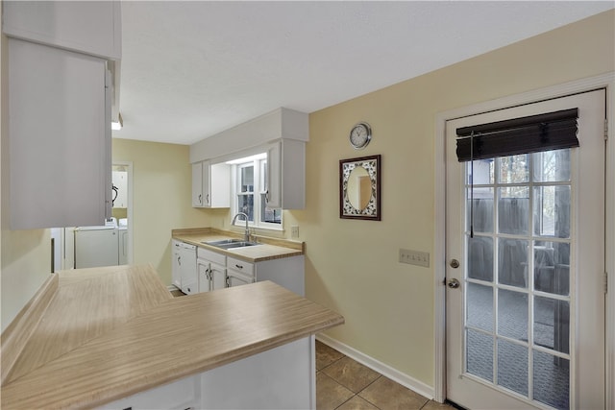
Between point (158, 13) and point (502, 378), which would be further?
point (502, 378)

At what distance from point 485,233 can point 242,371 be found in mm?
1660

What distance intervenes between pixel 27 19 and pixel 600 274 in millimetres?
2653

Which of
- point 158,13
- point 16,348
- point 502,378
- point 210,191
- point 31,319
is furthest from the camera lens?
point 210,191

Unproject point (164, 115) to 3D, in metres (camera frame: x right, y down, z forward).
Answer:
(-1.53, -0.96, 3.07)

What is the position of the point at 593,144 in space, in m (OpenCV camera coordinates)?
(1.45, -0.31, 1.45)

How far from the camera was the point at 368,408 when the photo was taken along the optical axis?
1.95 meters

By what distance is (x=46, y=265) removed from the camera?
1632 millimetres

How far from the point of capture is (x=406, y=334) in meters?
2.21

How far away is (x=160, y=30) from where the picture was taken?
153cm

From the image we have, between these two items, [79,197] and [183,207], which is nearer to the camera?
[79,197]

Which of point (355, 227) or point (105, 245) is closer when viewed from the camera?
point (355, 227)

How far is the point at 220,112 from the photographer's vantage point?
3012 millimetres

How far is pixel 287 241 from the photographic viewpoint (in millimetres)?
3256

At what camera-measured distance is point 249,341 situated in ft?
3.39

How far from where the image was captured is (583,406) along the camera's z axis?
1483 mm

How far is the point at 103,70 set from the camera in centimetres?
111

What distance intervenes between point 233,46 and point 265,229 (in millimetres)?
2378

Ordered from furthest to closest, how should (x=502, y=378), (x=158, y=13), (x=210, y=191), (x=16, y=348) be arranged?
(x=210, y=191) > (x=502, y=378) > (x=158, y=13) > (x=16, y=348)

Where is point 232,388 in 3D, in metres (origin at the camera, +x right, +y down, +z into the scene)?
(-0.28, 0.69, 1.08)

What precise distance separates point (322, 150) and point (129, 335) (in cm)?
226

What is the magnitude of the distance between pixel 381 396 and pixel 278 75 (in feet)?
8.08

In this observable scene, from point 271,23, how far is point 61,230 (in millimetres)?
4316
